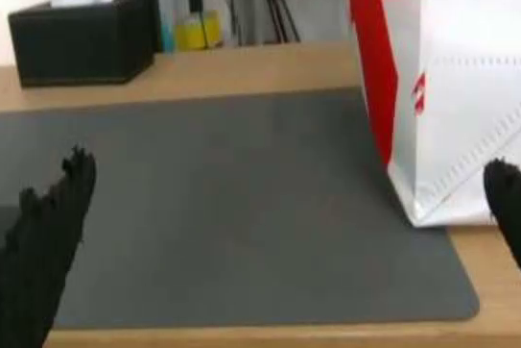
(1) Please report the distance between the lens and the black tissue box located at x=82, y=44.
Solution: 0.760 meters
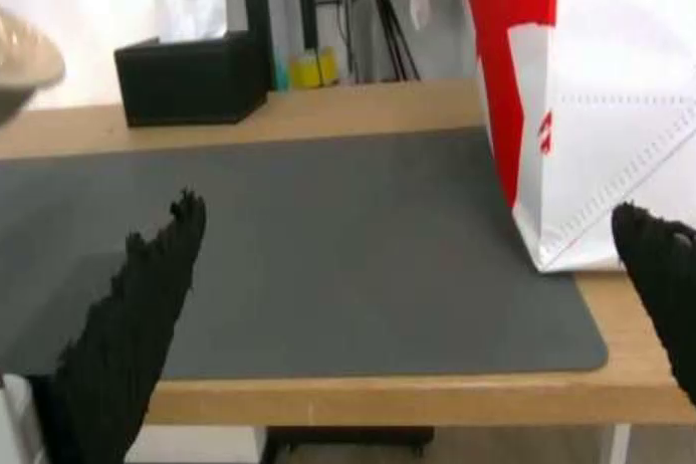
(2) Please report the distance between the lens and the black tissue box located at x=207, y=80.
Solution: 0.753 meters
